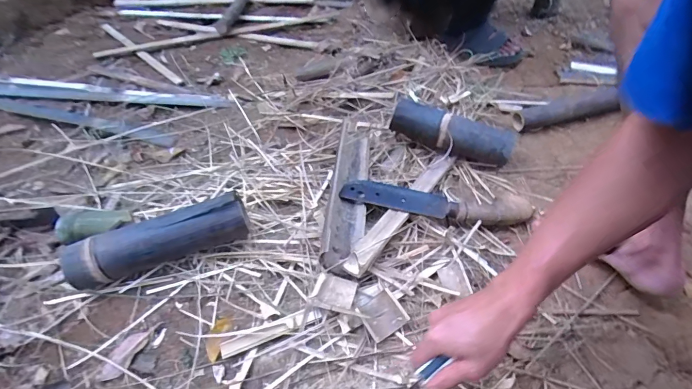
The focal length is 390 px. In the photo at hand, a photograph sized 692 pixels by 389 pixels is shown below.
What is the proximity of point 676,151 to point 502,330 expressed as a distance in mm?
230

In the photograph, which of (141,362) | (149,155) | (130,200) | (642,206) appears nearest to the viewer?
(642,206)

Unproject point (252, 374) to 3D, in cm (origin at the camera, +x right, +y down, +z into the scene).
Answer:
(-14.2, 27.3, 58.7)

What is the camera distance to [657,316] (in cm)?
62.3

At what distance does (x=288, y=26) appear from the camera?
156.7 centimetres

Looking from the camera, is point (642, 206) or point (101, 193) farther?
point (101, 193)

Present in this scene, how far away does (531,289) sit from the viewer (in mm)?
389

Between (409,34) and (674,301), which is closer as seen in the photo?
(674,301)

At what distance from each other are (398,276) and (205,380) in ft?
1.139

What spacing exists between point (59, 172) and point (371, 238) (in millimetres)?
843

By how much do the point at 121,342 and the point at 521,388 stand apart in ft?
2.078

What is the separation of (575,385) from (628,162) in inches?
14.53

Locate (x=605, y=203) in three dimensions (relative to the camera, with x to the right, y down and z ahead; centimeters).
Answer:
(25.0, 0.9, 37.2)

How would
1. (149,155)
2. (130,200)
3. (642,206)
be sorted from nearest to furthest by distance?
(642,206) → (130,200) → (149,155)

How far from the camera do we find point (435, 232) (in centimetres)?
73.9

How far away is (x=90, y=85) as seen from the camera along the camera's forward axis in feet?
4.308

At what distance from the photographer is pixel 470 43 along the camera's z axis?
1.218m

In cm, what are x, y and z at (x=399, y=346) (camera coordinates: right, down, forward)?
(8.4, 23.9, 60.9)

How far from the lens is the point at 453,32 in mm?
1236

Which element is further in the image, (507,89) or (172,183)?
(507,89)

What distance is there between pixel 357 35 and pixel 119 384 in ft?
4.224

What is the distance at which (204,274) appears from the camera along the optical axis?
2.327 feet

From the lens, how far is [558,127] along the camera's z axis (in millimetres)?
957
